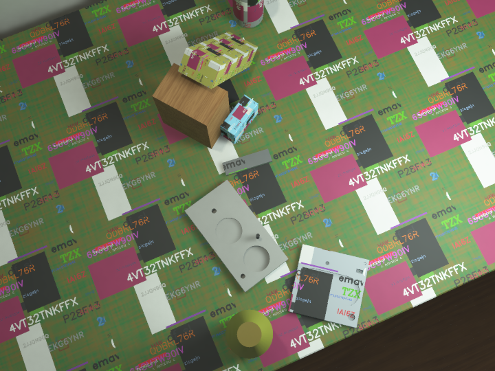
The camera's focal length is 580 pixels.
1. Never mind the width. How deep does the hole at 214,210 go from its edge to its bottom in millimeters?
10
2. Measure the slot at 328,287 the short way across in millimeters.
47
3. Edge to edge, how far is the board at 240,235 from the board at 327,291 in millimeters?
17
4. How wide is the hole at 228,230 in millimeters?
43
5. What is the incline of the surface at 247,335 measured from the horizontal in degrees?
0
